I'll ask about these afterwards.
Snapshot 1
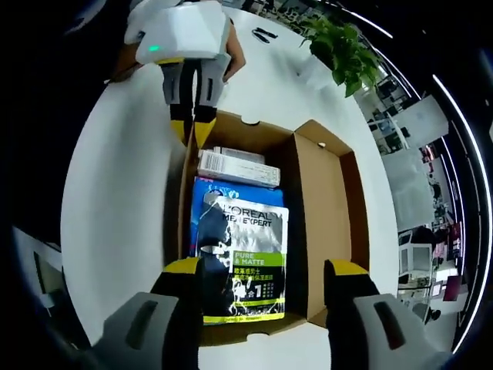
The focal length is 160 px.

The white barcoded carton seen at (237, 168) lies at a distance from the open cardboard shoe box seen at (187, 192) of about 7.5 cm.
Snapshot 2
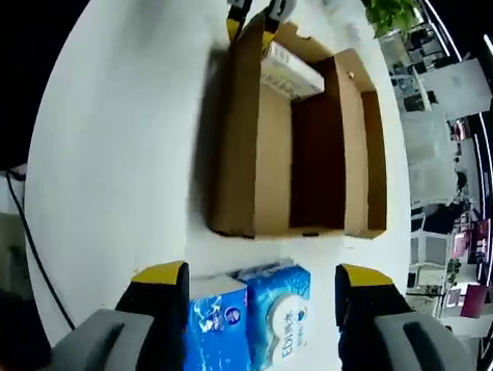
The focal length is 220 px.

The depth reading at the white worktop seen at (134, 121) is 21.2 cm.
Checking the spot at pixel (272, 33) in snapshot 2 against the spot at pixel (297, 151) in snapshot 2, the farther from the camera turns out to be the spot at pixel (297, 151) in snapshot 2.
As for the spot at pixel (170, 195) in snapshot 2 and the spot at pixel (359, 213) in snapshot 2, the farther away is the spot at pixel (359, 213) in snapshot 2.
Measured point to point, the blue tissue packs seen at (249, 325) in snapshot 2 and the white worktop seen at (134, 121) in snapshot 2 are 26.7 cm apart.
